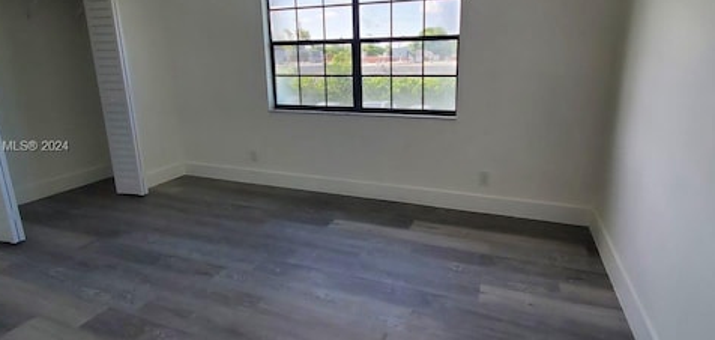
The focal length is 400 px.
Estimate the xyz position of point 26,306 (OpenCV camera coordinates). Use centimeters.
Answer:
(-185, 75, 231)

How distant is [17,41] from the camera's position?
3.68m

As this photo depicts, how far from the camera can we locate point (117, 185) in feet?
13.2

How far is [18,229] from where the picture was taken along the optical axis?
9.89 ft

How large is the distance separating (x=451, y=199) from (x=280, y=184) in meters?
1.77

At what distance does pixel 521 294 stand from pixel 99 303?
239 cm

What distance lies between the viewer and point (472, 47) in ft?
10.1

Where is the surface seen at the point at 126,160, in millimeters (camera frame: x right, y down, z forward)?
(-2216, -103, 3878)

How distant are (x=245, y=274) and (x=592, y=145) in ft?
8.62

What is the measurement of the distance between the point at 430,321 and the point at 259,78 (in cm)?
284

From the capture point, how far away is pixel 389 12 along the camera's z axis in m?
3.34

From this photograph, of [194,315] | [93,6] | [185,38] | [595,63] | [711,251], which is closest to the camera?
[711,251]

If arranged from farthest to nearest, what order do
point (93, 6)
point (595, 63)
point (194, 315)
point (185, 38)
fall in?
point (185, 38)
point (93, 6)
point (595, 63)
point (194, 315)

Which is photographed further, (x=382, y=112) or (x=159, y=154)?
(x=159, y=154)

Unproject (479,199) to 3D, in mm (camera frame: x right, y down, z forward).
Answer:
(1045, 243, 3404)

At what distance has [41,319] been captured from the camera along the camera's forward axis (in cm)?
219

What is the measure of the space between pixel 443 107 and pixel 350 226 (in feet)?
4.17

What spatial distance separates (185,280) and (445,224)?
1.91m

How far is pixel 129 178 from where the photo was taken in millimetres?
3935

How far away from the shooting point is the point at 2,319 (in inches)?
86.6

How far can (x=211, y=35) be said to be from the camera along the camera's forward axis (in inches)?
158

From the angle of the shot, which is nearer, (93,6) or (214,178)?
(93,6)
